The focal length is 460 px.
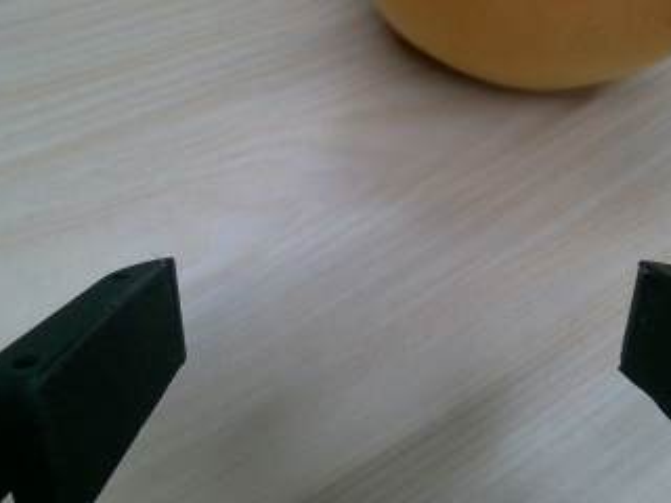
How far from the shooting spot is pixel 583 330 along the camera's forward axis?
0.437ft

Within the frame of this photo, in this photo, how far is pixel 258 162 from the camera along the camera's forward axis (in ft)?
0.508

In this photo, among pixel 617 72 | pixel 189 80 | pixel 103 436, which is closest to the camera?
pixel 103 436

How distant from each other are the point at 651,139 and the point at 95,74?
0.206m

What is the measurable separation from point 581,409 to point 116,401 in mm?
117

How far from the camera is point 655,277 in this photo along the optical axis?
0.077 metres

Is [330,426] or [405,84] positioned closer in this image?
[330,426]

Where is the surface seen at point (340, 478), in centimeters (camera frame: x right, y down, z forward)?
(0.1, 5.8, 11.6)

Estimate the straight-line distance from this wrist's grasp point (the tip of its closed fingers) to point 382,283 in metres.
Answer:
0.025

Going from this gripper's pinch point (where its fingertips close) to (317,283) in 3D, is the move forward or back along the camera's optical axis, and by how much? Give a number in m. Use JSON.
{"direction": "forward", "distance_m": 0.025}

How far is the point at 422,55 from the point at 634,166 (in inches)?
3.50

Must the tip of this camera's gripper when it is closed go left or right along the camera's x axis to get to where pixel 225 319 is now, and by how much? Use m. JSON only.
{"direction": "left", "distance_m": 0.047}

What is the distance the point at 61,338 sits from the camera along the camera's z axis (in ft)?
0.208

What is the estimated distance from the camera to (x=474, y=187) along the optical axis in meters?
0.152

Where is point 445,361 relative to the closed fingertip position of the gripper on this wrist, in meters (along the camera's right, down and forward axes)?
(0.016, 0.024, 0.016)

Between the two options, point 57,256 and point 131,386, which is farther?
point 57,256

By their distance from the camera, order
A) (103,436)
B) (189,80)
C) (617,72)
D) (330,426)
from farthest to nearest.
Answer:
(189,80)
(617,72)
(330,426)
(103,436)

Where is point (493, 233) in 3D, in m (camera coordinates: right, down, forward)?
(0.052, -0.006, 0.145)

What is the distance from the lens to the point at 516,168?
15.5cm

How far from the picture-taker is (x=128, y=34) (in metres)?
0.179

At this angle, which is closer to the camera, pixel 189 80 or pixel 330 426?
pixel 330 426

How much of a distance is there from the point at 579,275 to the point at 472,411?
0.185 ft

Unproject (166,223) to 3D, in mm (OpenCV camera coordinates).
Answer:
(-52, -9, 145)

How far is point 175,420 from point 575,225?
135 mm

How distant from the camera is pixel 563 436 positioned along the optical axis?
0.120 metres

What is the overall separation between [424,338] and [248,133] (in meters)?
0.092

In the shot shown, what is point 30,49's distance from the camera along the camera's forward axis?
6.88 inches
